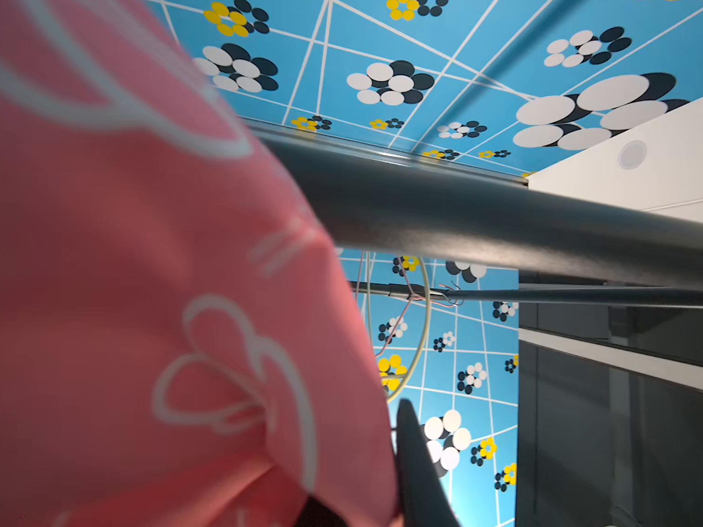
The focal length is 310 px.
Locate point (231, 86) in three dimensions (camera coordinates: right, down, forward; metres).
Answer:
(-0.214, -0.301, 0.557)

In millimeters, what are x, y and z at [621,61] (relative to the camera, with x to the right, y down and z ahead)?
(358, -251, 370)

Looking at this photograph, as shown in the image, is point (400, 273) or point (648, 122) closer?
point (648, 122)

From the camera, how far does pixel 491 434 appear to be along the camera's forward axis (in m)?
0.762

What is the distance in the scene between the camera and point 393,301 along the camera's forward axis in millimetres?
750

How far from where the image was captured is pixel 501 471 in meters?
0.760

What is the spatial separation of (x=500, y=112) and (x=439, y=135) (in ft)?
0.426

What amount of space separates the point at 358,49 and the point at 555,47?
26.0 centimetres

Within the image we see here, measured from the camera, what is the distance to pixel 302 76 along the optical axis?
50.0cm

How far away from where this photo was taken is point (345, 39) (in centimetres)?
40.9

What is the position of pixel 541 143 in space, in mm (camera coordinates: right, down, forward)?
(391, -230, 596)

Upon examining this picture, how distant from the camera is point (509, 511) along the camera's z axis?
759 mm

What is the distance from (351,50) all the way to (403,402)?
465mm

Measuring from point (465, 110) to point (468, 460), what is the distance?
0.732 m

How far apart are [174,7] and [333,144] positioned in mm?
360

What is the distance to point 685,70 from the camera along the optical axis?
1.201ft

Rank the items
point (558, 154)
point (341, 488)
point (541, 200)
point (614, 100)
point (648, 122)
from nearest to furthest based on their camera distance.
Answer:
point (341, 488) → point (541, 200) → point (614, 100) → point (648, 122) → point (558, 154)

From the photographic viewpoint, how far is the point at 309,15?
0.380m

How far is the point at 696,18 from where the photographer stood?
0.297m

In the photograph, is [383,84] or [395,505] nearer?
[395,505]

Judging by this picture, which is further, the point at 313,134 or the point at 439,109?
the point at 313,134

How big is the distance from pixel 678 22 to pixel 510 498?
0.905 metres

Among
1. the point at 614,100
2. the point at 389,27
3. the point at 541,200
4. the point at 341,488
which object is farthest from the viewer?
the point at 614,100
